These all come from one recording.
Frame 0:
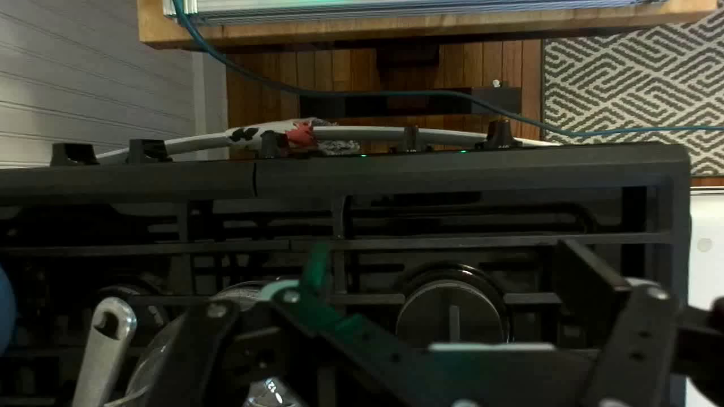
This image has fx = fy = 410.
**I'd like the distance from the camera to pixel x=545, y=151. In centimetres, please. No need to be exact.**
36

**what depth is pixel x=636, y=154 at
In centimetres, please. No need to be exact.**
36

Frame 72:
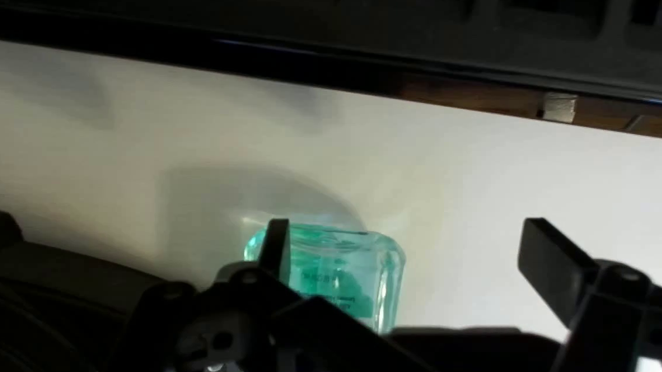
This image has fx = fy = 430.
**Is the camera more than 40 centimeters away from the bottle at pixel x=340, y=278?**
No.

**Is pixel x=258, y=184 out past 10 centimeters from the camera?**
Yes.

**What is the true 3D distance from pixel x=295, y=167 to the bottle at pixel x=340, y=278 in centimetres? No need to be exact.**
6

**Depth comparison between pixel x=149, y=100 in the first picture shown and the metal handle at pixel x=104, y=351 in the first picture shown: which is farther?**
pixel x=149, y=100 in the first picture shown

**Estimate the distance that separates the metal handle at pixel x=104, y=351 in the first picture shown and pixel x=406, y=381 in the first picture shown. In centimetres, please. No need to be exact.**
27

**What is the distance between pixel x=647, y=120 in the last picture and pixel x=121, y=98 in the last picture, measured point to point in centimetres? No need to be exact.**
26

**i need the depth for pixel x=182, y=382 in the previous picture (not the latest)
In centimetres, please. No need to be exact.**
8

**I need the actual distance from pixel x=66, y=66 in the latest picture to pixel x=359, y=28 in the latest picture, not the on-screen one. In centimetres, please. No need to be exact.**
15

